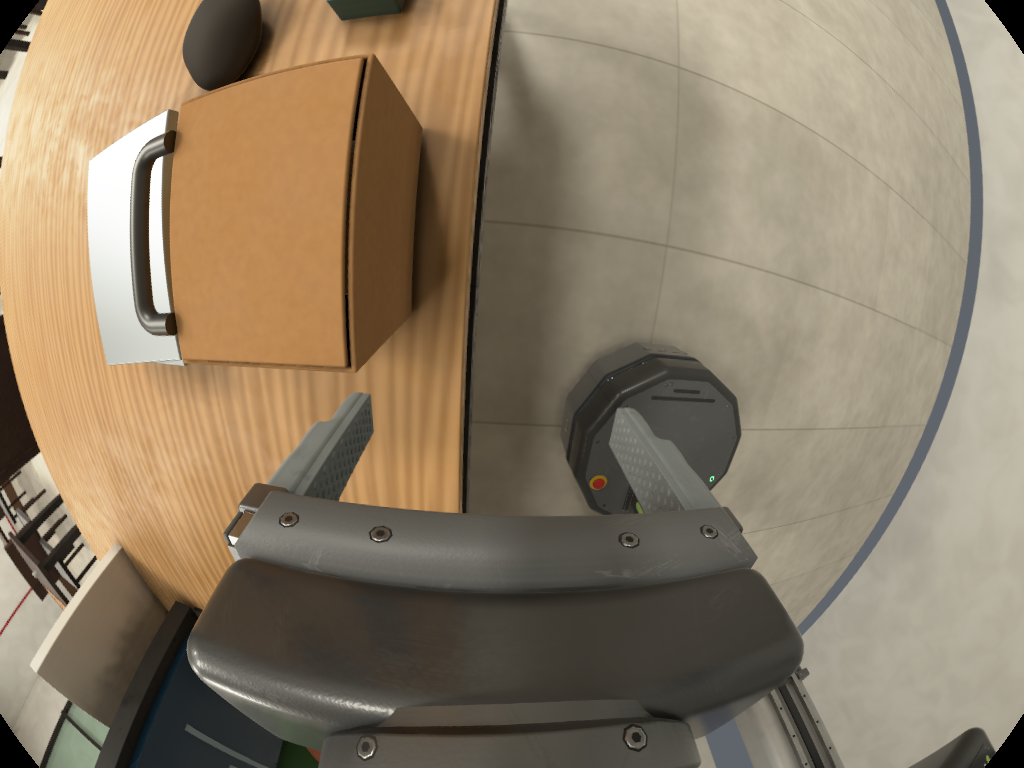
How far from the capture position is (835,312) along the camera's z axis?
1.059m

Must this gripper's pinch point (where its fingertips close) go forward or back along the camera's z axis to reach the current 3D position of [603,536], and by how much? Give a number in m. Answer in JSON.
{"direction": "back", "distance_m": 0.093}

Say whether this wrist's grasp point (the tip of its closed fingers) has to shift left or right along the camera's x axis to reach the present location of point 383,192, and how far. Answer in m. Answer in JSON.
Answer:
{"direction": "left", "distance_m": 0.054}

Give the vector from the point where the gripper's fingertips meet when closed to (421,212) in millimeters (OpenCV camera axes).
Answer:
(-55, -136, 69)

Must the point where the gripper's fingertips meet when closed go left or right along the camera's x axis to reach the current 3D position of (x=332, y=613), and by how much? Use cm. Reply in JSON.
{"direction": "left", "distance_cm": 2.0}

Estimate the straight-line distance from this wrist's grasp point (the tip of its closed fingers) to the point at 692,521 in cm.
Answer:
10.3

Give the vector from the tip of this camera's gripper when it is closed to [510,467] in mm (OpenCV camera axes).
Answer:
(3, 264, 1051)

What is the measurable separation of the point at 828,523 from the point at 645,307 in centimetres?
201.6

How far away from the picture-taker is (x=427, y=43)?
0.590 feet

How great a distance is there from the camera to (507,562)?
0.204 ft

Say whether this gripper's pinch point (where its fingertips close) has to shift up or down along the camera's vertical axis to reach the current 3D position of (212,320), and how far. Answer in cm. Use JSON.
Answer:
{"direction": "up", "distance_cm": 4.7}

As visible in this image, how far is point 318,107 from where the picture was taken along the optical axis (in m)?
0.102

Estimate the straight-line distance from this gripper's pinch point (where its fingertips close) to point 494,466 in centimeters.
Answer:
107.8

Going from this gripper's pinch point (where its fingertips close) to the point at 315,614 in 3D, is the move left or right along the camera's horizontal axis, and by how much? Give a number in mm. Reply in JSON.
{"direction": "left", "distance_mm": 23}

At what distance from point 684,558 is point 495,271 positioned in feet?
3.186

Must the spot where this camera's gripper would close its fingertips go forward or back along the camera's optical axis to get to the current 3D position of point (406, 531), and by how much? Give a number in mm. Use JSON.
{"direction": "back", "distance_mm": 96}

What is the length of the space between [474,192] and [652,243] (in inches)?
34.76

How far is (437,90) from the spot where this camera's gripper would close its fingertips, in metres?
0.230

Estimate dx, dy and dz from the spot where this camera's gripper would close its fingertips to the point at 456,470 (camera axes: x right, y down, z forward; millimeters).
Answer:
(-41, 59, 151)

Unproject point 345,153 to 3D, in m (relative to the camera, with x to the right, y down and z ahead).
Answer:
(-0.064, -0.089, 0.112)
